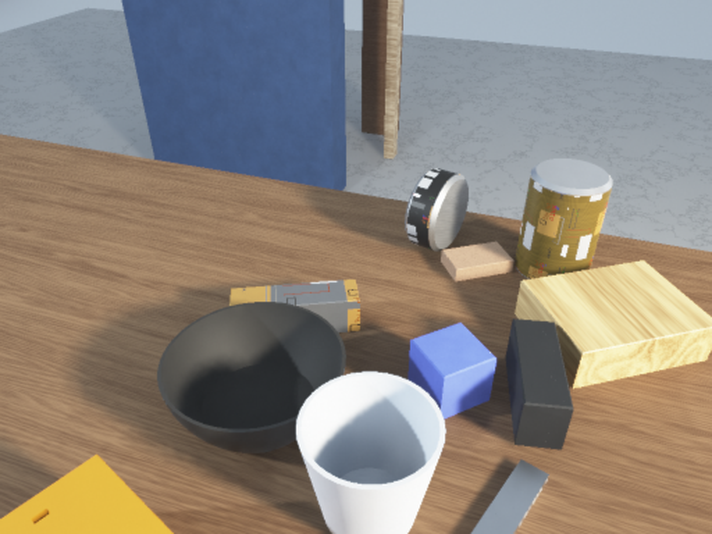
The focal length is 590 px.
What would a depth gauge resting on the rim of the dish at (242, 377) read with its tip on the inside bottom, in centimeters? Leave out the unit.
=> 4.8
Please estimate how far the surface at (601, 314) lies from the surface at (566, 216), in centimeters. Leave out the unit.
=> 9.9
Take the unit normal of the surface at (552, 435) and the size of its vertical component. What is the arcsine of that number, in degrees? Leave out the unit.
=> 0
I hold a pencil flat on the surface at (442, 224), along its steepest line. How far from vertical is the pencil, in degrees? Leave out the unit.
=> 0
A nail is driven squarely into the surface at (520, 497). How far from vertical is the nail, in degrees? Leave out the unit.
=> 0
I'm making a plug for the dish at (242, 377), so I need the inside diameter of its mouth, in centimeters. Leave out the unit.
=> 13.0
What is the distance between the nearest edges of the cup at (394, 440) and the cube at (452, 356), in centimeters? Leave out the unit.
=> 5.2
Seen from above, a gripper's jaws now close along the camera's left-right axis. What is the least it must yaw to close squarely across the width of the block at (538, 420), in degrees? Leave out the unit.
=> 8
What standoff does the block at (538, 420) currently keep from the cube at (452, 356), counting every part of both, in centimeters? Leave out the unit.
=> 1.6
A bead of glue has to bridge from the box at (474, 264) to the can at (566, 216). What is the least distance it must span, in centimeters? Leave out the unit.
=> 0.5
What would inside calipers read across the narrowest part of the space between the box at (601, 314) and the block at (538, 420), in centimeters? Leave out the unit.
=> 0.5
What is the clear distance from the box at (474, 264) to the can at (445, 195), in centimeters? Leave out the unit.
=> 0.5
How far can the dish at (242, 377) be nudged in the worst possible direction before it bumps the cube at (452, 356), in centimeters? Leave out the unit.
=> 5.4
